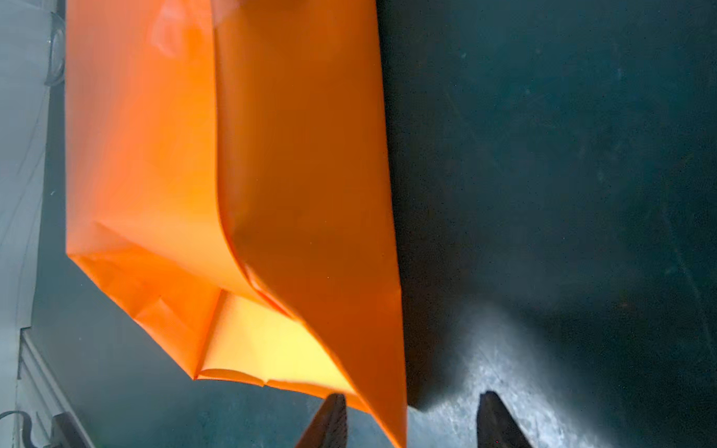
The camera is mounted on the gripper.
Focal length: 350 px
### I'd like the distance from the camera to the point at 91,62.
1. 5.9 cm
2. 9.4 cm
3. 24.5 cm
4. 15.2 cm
4.

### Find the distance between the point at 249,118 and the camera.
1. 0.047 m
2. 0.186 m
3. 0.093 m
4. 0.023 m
3.

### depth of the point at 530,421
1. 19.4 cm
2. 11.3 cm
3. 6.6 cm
2.

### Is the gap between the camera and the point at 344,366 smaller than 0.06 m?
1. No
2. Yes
1.

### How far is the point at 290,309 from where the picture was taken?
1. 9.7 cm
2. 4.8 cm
1.

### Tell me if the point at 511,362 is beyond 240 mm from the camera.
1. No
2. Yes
1.

